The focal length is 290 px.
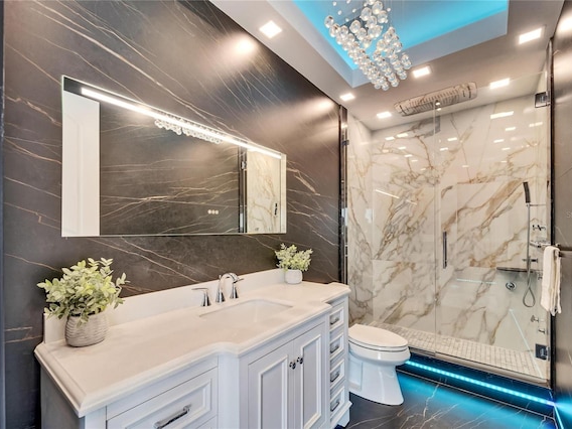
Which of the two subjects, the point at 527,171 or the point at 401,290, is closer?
the point at 527,171

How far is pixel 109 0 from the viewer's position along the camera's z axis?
129cm

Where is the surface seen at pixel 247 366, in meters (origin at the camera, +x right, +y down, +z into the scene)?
(-0.15, 0.59, 1.12)

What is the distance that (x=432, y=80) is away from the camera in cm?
264

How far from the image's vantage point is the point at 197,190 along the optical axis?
1.66 metres

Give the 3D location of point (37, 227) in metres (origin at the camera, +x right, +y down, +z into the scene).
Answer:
(-0.93, 0.05, 1.06)

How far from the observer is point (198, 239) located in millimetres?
1647

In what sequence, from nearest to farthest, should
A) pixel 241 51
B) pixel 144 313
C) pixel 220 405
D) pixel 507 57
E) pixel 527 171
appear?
pixel 220 405
pixel 144 313
pixel 241 51
pixel 507 57
pixel 527 171

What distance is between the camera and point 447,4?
205cm

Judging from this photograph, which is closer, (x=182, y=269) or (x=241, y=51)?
(x=182, y=269)

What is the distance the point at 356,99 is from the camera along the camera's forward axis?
9.88ft

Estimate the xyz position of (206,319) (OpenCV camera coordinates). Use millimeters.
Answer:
(-408, 542, 1476)

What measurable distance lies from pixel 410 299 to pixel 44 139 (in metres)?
3.56

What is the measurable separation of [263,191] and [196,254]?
739 millimetres

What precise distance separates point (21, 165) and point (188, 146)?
2.45ft

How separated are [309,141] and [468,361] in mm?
2359

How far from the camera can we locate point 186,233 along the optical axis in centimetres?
158

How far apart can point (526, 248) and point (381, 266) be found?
55.6 inches

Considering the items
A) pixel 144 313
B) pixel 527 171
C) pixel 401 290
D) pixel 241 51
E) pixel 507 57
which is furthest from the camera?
pixel 401 290

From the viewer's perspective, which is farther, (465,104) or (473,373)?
(465,104)

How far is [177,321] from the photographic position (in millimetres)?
1325

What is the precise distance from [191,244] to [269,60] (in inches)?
60.4

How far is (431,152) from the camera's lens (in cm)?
333
